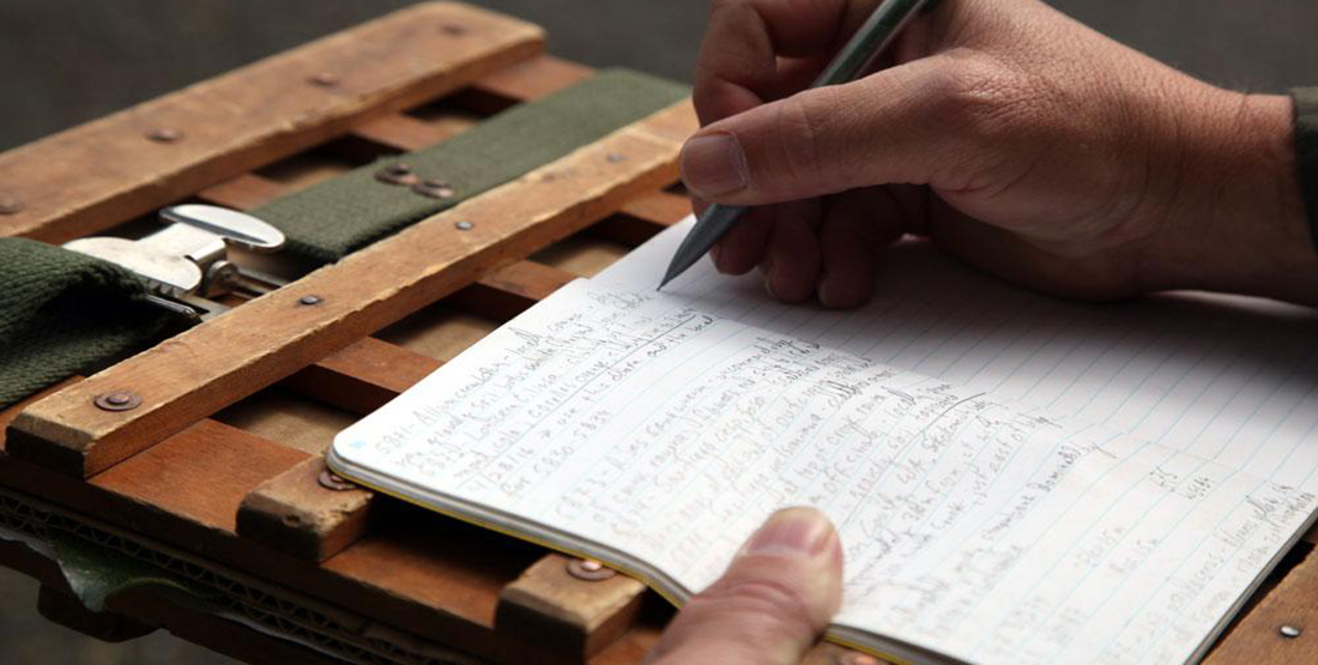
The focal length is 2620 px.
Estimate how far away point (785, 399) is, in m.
0.610
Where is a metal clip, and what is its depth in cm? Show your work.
Location: (192, 257)
Opposite edges: (65, 247), (280, 247)
Size in the image = 280 − 65 = 215 px
True size ≈ 5.5 cm
Depth = focal length × true size / size in the image = 2620 × 5.5 / 215 = 67.0 cm
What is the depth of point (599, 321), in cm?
64.8
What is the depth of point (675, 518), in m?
0.569
